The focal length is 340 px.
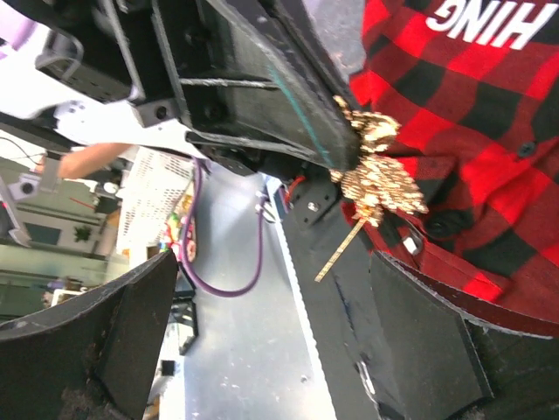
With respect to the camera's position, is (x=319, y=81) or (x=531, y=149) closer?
(x=319, y=81)

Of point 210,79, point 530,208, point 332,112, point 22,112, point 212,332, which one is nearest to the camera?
point 332,112

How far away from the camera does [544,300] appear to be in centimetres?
18.4

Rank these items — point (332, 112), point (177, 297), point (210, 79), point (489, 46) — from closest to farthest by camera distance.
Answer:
point (332, 112) → point (210, 79) → point (489, 46) → point (177, 297)

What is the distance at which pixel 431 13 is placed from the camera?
0.319 metres

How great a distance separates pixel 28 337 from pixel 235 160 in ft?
1.066

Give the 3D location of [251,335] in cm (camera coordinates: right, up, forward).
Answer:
(-3.6, -16.7, 45.9)

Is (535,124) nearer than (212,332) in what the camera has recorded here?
Yes

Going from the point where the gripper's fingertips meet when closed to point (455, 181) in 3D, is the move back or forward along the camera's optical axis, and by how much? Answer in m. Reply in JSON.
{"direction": "forward", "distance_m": 0.109}

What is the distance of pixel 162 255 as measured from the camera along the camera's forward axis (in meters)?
0.134

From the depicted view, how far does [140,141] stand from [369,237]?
29.5 centimetres

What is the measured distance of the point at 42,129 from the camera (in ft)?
1.381

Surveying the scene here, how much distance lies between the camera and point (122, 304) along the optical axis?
9.6 cm

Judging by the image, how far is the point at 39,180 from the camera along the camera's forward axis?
73.1cm

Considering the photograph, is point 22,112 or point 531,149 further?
point 22,112

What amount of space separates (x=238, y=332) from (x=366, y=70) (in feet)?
1.242

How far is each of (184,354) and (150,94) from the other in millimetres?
579

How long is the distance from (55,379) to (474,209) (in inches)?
10.15

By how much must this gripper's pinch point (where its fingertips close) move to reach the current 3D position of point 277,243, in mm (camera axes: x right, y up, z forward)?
(1, -23, 314)

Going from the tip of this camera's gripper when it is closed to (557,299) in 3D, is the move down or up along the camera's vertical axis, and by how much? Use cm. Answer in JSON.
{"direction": "down", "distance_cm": 2.6}

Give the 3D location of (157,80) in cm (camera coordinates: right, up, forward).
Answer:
(-5.4, 5.9, 15.2)

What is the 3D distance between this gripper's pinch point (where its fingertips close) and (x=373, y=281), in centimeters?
4.4

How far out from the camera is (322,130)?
0.106 metres

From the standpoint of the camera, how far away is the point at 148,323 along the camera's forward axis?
115mm

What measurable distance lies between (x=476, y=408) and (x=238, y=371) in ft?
1.427

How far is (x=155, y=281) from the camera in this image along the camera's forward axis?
0.123 meters

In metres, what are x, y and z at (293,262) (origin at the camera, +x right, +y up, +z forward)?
(0.019, -0.063, 0.423)
